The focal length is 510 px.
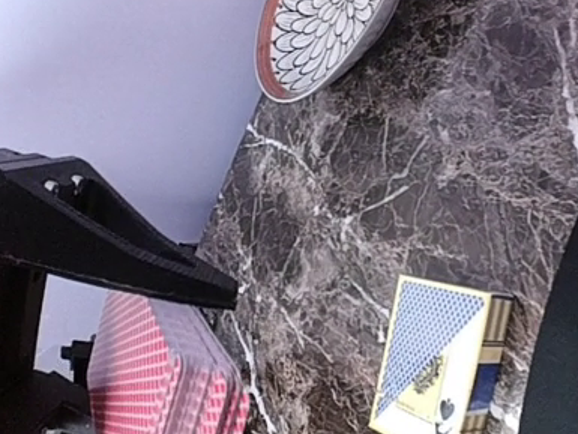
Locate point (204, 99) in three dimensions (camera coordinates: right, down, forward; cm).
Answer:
(-9.6, -13.1, 56.5)

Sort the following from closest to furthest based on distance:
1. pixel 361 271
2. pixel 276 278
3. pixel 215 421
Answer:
pixel 215 421 < pixel 361 271 < pixel 276 278

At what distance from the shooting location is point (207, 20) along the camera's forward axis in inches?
20.42

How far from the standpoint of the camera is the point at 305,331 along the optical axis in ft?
1.25

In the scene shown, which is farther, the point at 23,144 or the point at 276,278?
the point at 23,144

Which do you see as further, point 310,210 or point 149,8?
point 149,8

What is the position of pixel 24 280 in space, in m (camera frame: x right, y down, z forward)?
(-0.095, 0.022, 0.167)

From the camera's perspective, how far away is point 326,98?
1.383 feet

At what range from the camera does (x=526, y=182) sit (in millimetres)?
240

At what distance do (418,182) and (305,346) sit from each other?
0.15 m

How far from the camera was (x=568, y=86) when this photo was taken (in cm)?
22.5

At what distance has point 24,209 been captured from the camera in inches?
4.80

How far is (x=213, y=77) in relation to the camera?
0.56 m

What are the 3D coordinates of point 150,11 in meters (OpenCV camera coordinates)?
(-0.147, -0.211, 0.494)

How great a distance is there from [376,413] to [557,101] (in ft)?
0.64

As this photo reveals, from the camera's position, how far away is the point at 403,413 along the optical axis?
0.25 meters

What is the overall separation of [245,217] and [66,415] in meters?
0.34

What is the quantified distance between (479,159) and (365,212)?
0.326 ft

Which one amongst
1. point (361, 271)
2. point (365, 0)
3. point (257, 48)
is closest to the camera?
point (361, 271)

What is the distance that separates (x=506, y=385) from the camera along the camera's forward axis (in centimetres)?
22.6

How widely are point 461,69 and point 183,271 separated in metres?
0.23

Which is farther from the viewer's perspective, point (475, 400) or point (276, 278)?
point (276, 278)

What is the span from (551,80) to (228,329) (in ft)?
1.22
